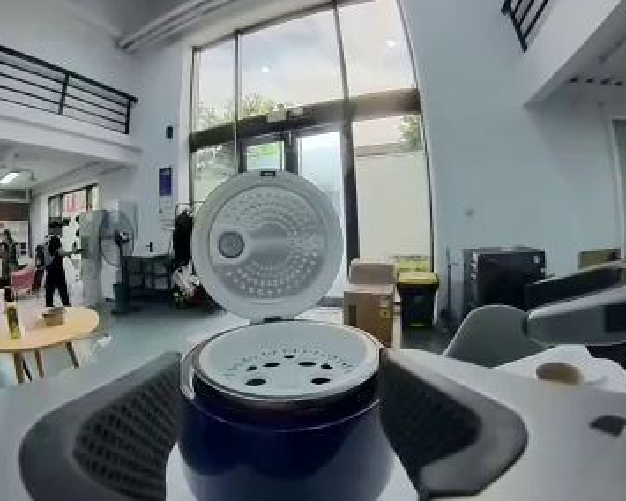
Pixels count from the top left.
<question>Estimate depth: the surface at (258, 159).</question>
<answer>13.2 ft</answer>
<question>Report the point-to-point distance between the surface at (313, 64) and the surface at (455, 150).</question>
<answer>8.2 ft</answer>
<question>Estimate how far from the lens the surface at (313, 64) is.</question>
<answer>11.9 ft</answer>
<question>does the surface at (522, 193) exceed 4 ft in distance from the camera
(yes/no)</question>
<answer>yes</answer>
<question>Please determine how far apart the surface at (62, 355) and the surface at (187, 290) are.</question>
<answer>6.7 ft</answer>
